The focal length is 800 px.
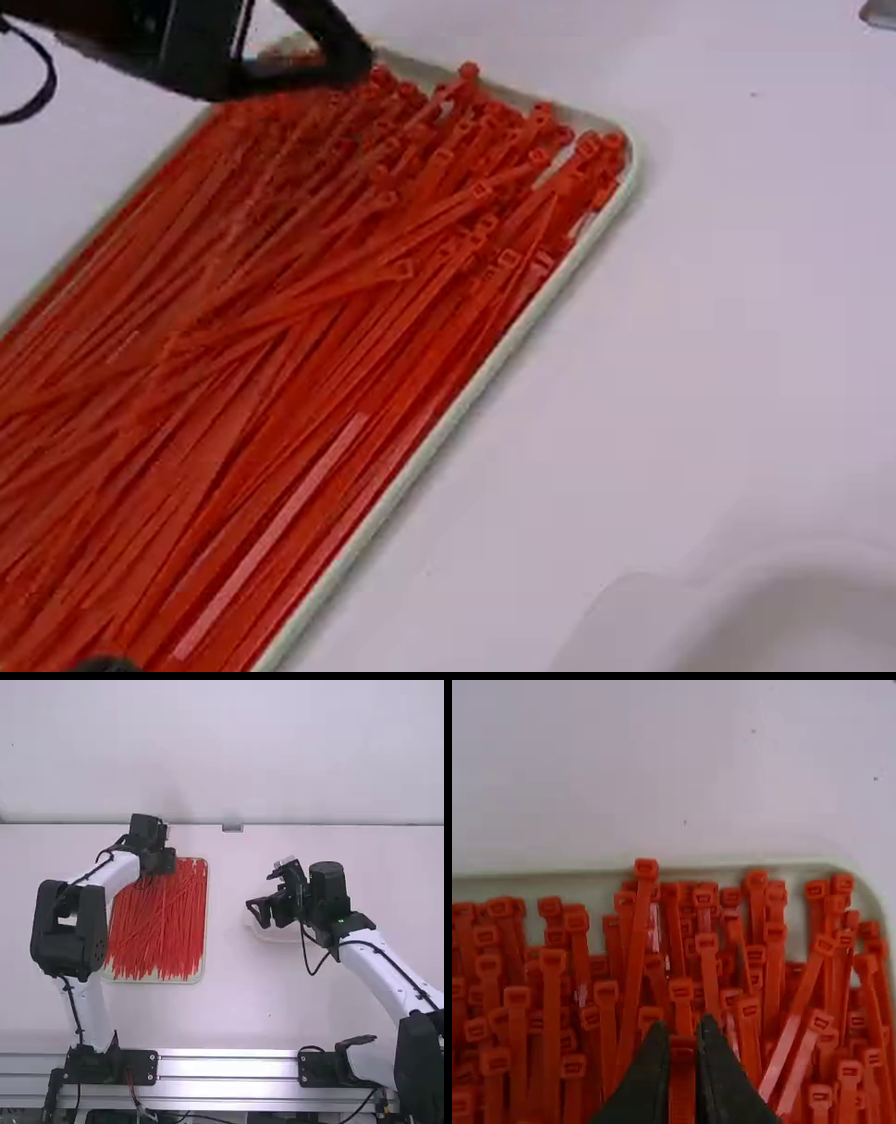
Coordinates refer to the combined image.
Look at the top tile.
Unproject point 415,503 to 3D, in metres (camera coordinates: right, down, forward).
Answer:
(-0.012, 0.066, 0.312)

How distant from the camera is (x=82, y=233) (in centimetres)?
47.8

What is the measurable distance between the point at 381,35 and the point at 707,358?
295 mm

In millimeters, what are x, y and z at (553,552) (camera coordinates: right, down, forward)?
(38, 78, 282)

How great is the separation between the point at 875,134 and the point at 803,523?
0.178 m

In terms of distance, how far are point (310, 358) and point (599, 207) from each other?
0.139m

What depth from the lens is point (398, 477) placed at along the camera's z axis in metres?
0.309

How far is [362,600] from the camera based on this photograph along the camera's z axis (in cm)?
29.8

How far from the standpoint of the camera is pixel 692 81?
0.383m

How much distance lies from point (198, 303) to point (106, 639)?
0.506ft

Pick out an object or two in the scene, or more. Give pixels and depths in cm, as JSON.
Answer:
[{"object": "pale shallow dish", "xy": [725, 603], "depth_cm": 21.4}]

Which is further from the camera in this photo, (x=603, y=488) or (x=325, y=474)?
(x=325, y=474)

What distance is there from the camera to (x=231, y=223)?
16.26 inches

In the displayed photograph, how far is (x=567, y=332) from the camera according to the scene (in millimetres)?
331

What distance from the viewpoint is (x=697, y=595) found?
0.217 metres

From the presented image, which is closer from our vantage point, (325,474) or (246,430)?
(325,474)

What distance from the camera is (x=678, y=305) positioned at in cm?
31.9

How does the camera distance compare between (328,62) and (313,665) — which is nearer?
(313,665)
